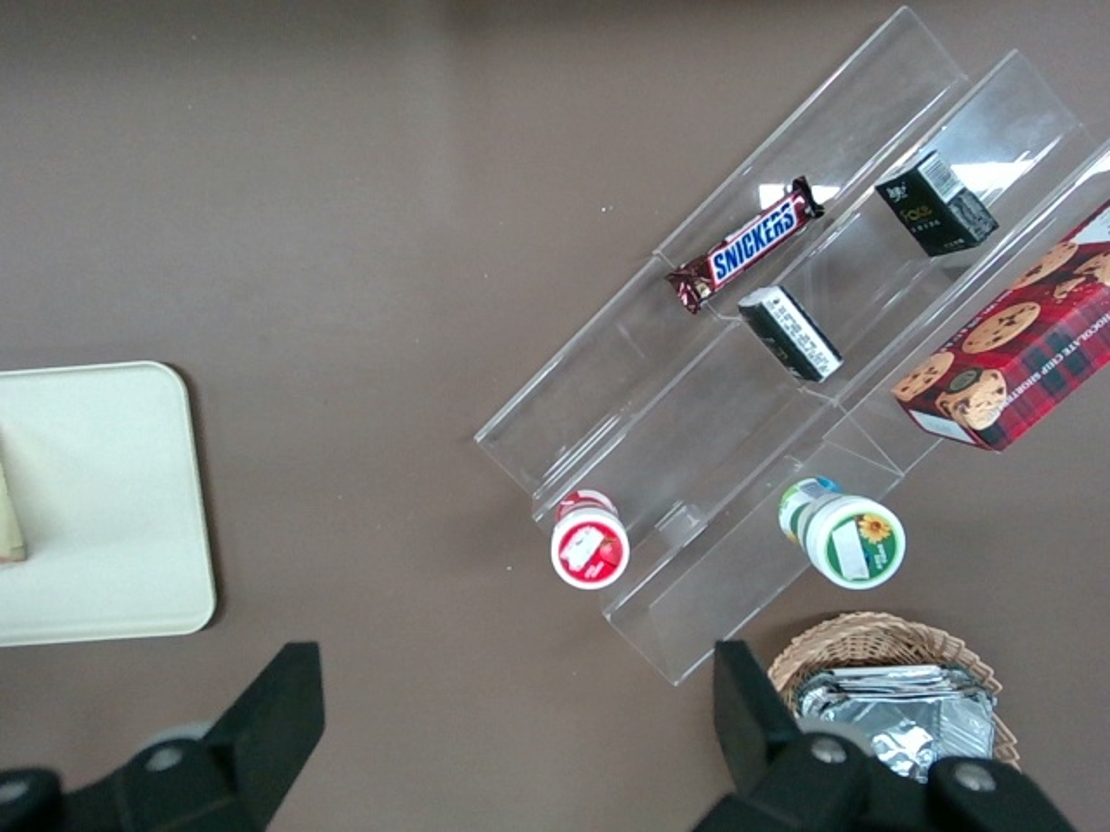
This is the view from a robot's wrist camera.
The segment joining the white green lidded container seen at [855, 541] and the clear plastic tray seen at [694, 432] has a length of 25 centimetres.
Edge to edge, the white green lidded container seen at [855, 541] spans 5 centimetres.
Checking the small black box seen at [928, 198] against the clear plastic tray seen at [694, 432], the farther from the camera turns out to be the clear plastic tray.
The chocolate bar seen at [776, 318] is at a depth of 46 centimetres.
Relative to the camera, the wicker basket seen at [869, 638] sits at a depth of 62 centimetres.
